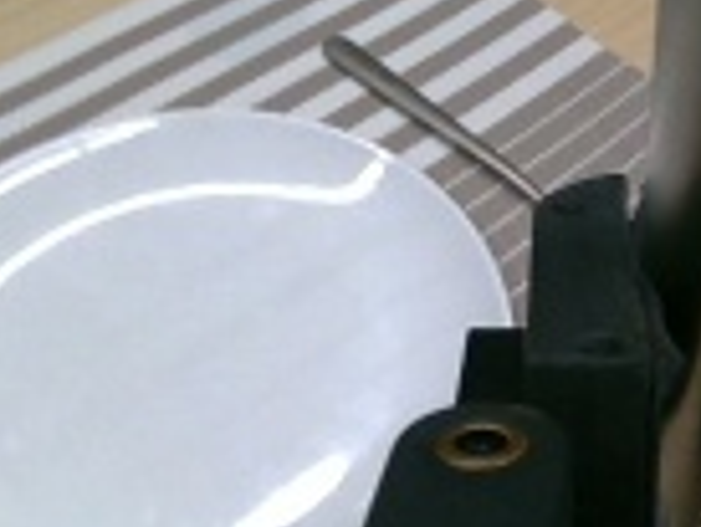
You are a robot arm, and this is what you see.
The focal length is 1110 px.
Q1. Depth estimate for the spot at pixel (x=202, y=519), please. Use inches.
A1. 13.1 in

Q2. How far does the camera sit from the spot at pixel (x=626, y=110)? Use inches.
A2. 16.7 in

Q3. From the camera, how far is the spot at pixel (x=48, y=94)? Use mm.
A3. 448 mm

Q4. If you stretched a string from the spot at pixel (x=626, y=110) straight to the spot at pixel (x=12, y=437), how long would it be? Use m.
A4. 0.243 m

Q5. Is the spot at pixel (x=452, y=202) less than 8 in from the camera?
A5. no

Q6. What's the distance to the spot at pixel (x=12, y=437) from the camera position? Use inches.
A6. 13.9 in

